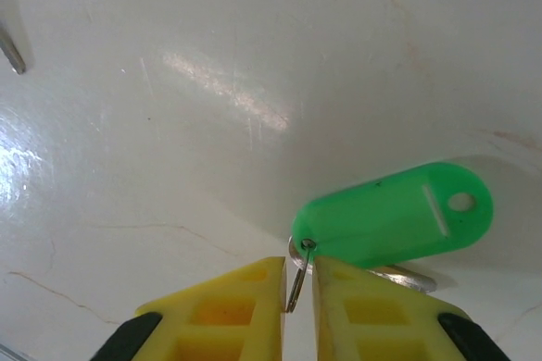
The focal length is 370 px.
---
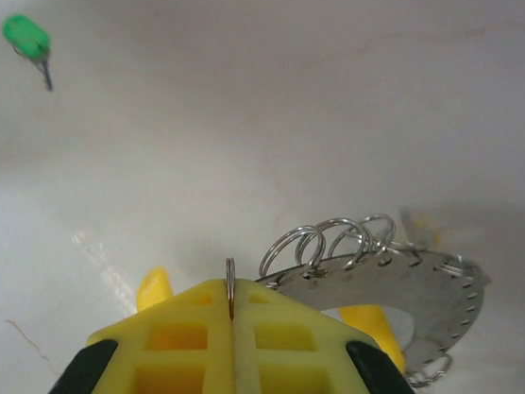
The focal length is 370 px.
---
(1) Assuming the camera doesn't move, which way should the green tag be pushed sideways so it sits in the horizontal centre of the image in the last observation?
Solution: right
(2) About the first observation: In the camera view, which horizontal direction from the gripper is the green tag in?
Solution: right
